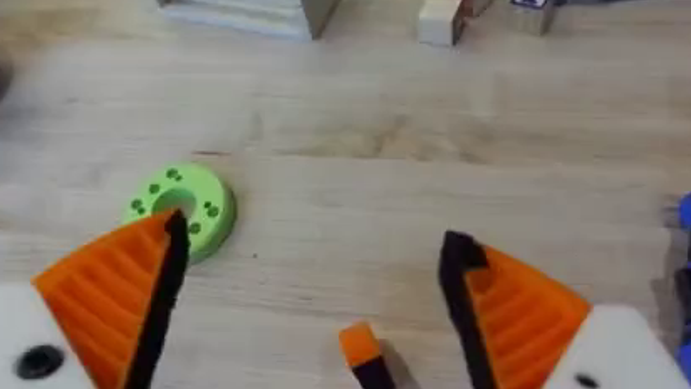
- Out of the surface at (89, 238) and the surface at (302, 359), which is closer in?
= surface at (302, 359)
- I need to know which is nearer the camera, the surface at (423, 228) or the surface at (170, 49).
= surface at (423, 228)
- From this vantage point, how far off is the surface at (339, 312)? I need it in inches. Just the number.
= 17.1
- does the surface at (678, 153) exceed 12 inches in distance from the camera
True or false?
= true
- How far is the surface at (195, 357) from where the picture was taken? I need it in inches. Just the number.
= 17.1
